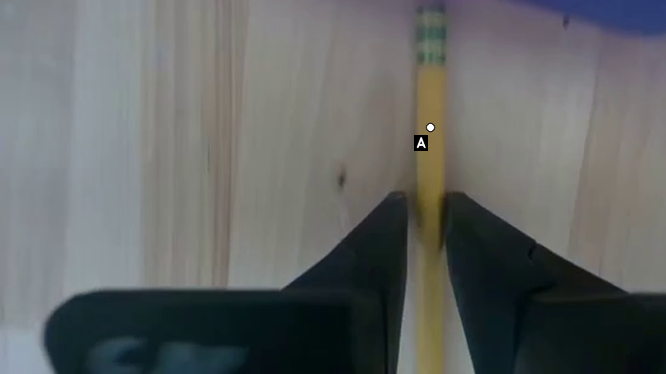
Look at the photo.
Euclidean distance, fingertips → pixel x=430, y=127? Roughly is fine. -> 29 millimeters
